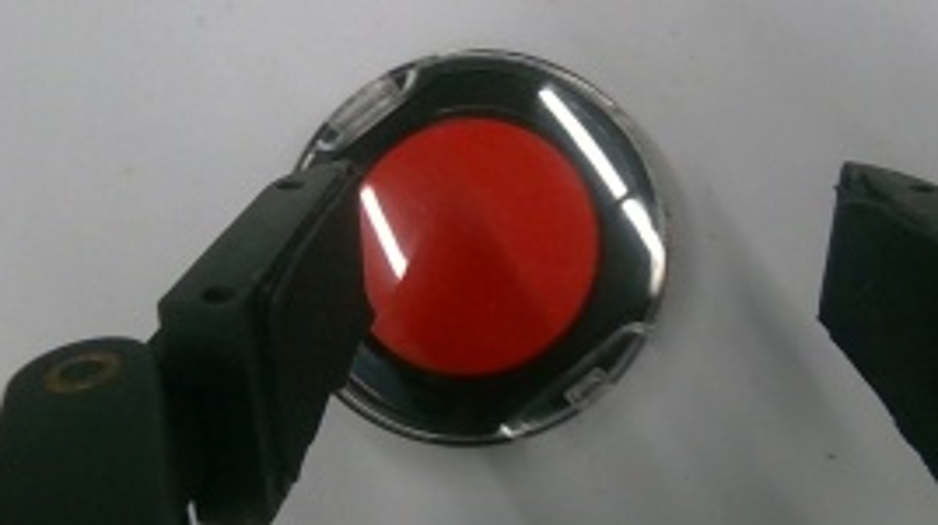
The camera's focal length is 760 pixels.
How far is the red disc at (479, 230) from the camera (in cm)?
12.1
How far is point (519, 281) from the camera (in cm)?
11.7
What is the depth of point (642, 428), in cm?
11.7
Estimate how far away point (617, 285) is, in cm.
11.6
